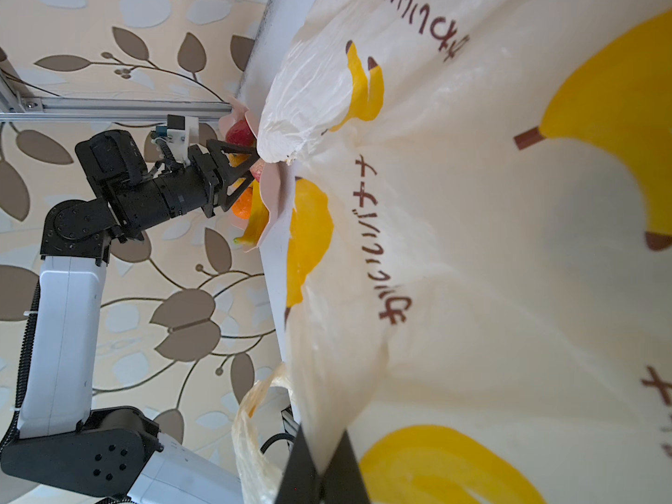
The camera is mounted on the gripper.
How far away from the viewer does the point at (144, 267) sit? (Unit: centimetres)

70.3 centimetres

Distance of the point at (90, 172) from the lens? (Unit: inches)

14.6 inches

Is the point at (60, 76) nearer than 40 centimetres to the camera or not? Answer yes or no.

No

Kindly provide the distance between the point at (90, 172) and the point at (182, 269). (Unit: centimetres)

40.1 centimetres

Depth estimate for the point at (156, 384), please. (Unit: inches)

26.9 inches

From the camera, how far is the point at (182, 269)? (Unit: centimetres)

74.4 centimetres

